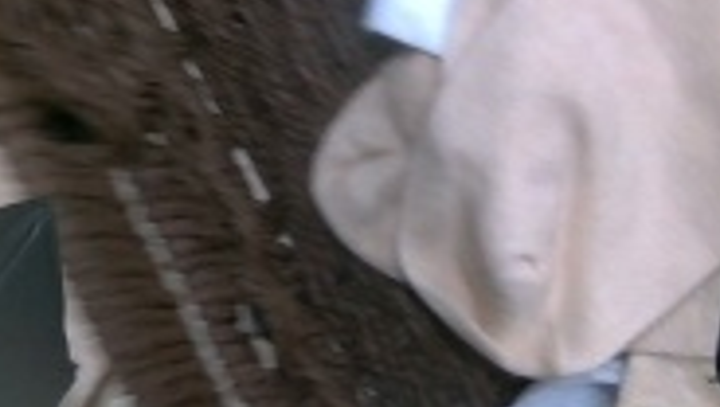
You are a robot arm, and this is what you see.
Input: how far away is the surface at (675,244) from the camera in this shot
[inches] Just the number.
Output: 7.8
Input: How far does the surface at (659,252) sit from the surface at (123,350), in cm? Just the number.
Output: 12.9
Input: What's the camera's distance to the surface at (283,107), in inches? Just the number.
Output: 8.9
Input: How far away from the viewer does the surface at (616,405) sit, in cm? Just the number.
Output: 20.4
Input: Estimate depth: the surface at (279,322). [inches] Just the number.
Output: 7.5
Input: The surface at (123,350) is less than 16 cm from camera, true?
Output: Yes.
